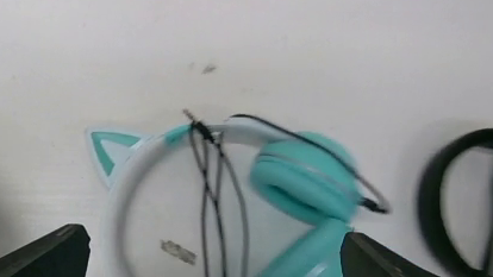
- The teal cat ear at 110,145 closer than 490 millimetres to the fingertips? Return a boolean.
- true
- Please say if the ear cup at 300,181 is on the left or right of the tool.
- right
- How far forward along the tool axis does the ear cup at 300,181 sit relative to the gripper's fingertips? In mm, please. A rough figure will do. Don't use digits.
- one hundred forty millimetres
